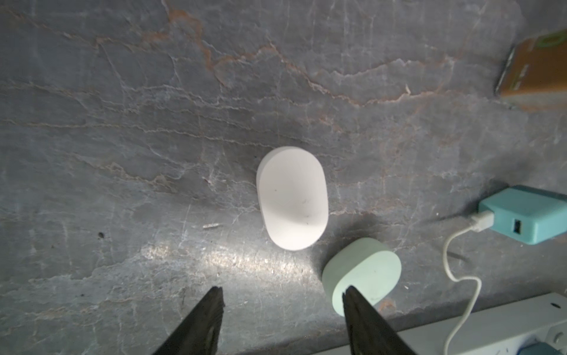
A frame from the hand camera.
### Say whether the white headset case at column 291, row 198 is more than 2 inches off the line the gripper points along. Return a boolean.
False

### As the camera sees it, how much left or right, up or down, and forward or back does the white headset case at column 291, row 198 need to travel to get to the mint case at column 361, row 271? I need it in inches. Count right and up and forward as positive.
+2.0, -1.9, +0.8

